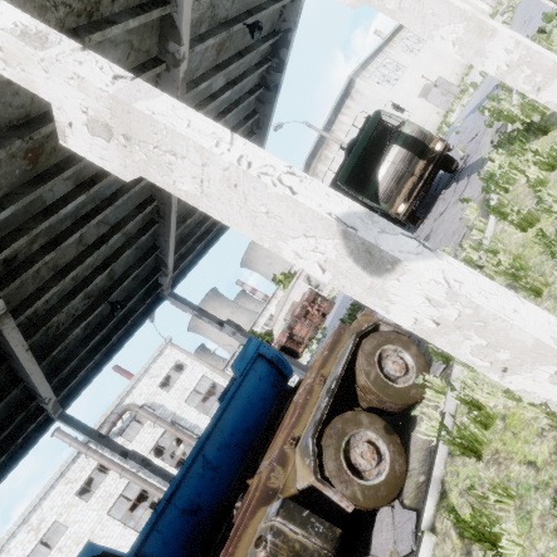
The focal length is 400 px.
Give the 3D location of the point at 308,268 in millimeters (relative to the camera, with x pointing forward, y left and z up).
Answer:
(3238, -252, 72)

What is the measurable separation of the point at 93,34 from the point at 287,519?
822cm

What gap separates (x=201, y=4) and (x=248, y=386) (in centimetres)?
961

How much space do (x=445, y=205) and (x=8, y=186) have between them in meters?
11.4

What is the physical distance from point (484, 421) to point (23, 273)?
9.73 m

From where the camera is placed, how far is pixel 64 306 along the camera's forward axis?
1148 cm

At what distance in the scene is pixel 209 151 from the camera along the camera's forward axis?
291 centimetres

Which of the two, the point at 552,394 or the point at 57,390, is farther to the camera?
the point at 57,390

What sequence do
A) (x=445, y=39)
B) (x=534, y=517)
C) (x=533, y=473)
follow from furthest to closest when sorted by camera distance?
(x=445, y=39)
(x=533, y=473)
(x=534, y=517)

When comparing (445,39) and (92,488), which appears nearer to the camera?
(445,39)

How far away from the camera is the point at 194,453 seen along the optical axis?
366 inches

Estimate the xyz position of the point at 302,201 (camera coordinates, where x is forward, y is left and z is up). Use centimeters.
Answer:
(283, -18, 53)

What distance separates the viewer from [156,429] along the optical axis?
31.0 m

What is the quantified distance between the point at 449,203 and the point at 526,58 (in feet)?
21.1

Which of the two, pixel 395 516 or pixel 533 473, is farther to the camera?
pixel 395 516

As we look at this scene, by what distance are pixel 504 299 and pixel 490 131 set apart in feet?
40.2

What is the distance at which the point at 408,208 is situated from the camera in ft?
46.0

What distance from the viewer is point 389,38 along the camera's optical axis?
124ft

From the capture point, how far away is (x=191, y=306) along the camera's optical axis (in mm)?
17178

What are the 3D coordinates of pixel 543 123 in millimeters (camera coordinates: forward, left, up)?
(7429, -4996, 2885)

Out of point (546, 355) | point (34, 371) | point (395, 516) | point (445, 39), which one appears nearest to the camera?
point (546, 355)

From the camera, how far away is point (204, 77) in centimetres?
1217

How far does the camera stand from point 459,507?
385cm
